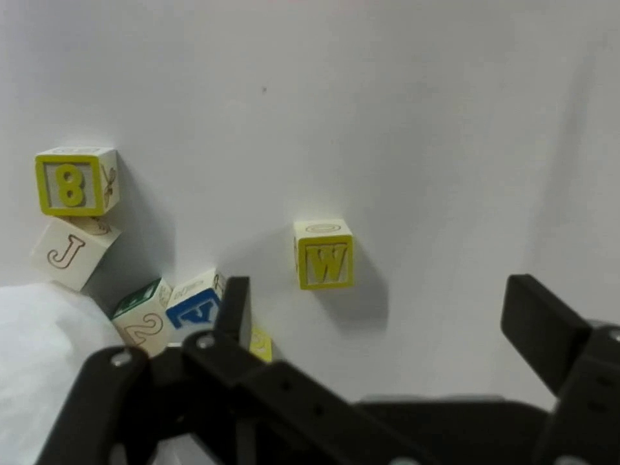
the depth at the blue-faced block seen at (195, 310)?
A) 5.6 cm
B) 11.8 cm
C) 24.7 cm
C
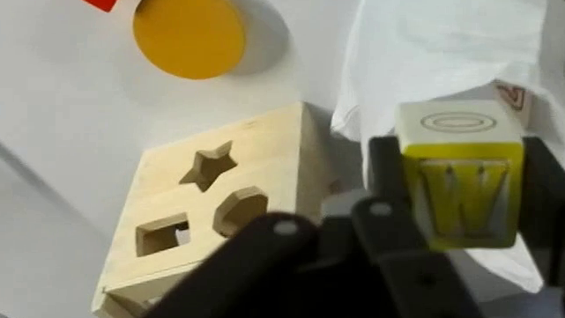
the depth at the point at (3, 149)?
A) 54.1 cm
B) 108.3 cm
A
